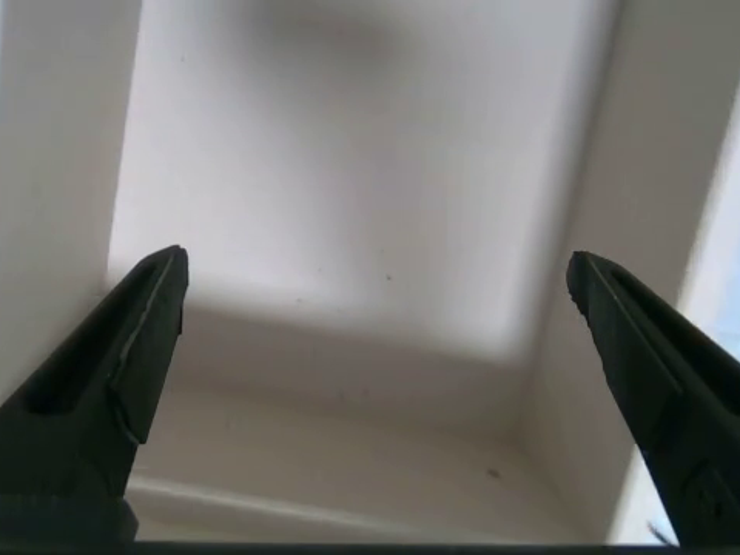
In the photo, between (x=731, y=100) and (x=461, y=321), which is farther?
(x=461, y=321)

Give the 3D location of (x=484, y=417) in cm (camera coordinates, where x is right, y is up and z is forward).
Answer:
(8.4, -10.3, 37.8)

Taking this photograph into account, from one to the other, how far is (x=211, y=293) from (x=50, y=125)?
145mm

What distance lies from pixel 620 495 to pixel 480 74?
10.07 inches

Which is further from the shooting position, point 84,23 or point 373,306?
point 373,306

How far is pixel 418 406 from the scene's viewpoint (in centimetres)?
37.7

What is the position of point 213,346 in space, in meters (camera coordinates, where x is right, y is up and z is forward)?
(-0.113, -0.049, 0.359)

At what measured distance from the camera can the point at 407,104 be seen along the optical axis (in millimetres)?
332

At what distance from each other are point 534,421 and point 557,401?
0.123 feet

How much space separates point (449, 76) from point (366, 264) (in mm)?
135

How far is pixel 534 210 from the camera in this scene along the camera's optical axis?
1.146 ft

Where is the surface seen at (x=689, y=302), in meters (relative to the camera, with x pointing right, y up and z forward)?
(0.137, -0.011, 0.223)

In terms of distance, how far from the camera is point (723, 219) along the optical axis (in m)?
0.22

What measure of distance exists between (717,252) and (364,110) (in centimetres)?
21.2

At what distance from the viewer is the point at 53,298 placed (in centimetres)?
28.8

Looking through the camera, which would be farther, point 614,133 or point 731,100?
point 614,133

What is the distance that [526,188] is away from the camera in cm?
34.6

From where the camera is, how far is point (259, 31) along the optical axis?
0.32 m

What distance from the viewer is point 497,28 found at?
326 mm

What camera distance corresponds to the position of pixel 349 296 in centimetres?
35.8

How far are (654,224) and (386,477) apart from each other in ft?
0.67
